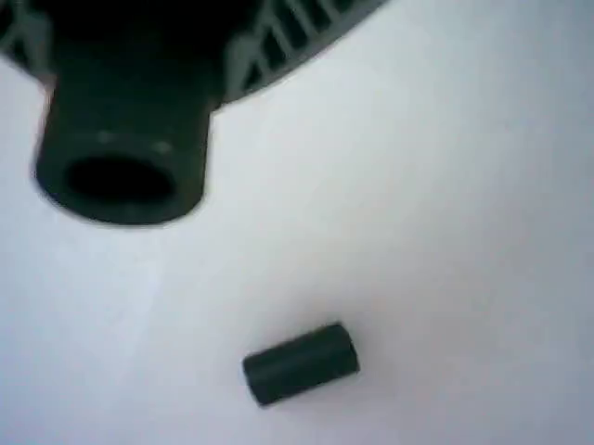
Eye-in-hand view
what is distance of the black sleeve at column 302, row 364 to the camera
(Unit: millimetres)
274 millimetres, roughly.

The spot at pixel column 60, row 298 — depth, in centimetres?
The spot at pixel column 60, row 298 sits about 27.8 centimetres away.

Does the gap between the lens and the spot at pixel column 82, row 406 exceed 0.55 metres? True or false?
False.

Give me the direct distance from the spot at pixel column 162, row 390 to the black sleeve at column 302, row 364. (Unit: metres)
Estimated: 0.092 metres.

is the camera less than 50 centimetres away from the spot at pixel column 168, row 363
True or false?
True.

